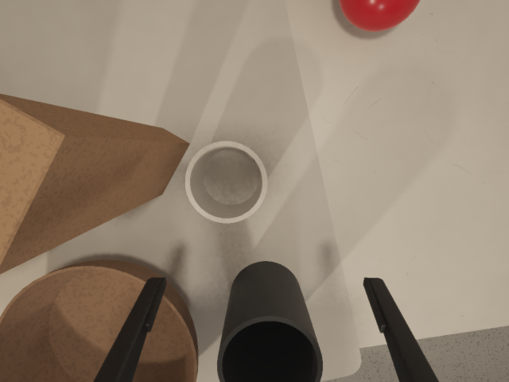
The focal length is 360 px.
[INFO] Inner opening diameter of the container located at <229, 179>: 49 millimeters
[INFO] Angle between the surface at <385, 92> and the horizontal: 0°
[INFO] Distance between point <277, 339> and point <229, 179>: 131 millimeters
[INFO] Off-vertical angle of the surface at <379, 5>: 41°
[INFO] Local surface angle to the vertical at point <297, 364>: 0°
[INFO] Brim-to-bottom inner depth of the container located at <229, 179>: 45 millimeters
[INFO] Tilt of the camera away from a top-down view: 7°
